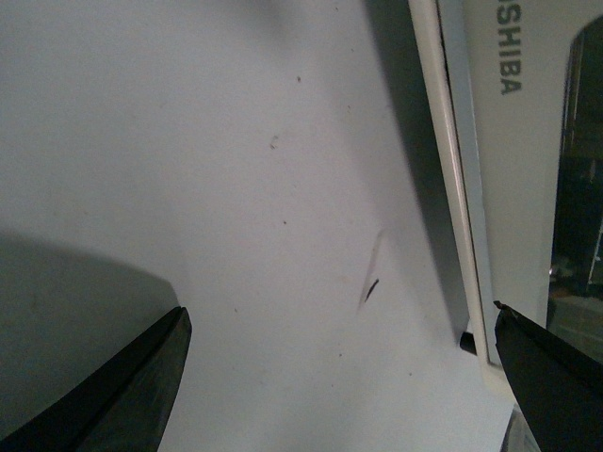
Input: Compute the lateral displacement of the small scrap seen at (373, 286) from the center of the fingertips. [m]
Output: 0.028 meters right
Input: In the approach direction, what's the distance between the fingertips and the small scrap seen at (373, 286), in m?
Output: approx. 0.072 meters
